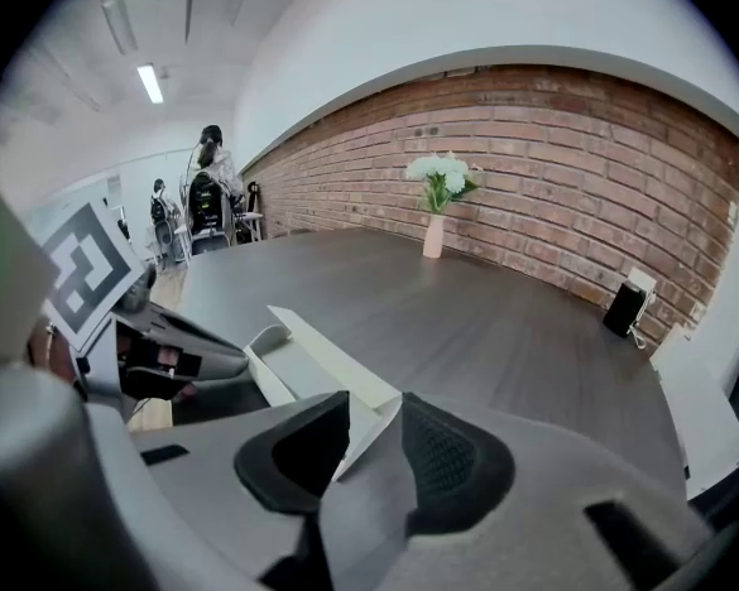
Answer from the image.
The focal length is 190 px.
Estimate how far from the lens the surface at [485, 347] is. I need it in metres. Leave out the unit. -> 0.231
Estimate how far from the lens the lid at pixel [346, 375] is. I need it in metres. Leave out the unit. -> 0.191
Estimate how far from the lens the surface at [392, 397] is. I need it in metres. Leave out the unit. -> 0.168
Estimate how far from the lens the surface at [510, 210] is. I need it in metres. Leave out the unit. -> 0.488
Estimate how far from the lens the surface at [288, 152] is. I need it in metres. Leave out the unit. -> 1.446
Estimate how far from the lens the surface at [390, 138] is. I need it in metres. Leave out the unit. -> 0.713
